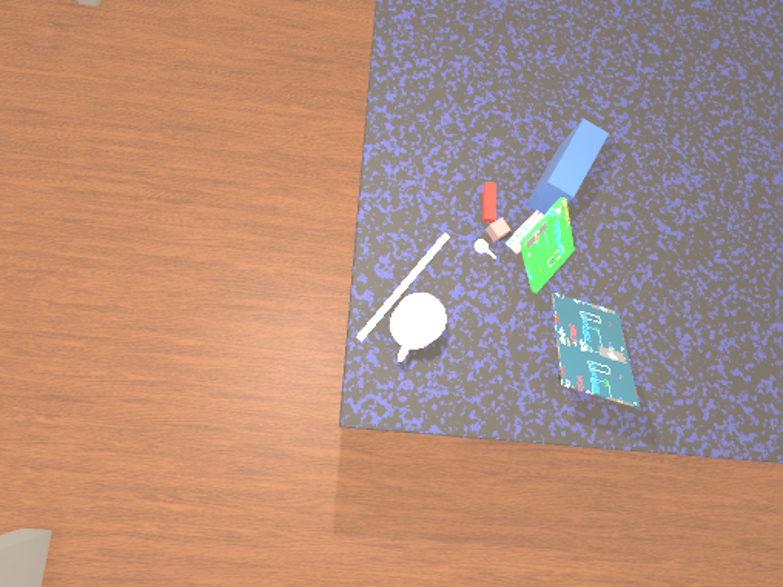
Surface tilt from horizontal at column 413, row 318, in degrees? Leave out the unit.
0
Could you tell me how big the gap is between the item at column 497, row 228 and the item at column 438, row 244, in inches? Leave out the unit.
3.1
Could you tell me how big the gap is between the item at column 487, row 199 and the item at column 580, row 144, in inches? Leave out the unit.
2.7
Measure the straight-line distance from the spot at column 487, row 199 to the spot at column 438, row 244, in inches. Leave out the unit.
5.5
